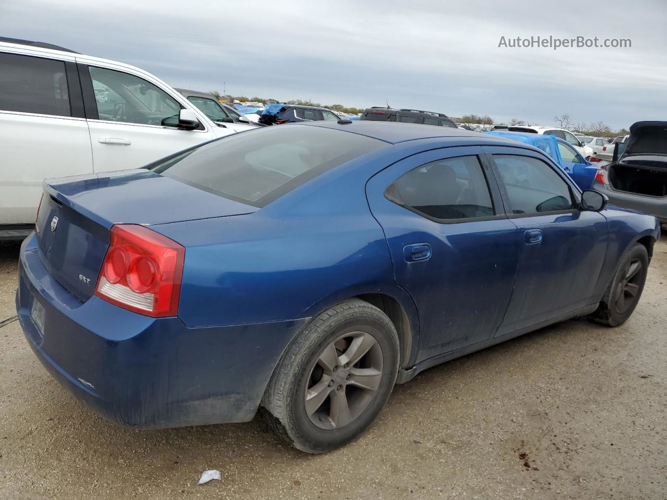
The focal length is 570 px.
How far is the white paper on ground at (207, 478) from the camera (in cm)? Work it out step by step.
Opposite edges: (197, 481), (221, 475)
True span ≈ 10.9 cm
Span in the image = √((221 − 197)² + (481 − 475)²) = 25 px
Distance = focal length × true span / span in the image = 570 × 10.9 / 25 = 248.5 cm
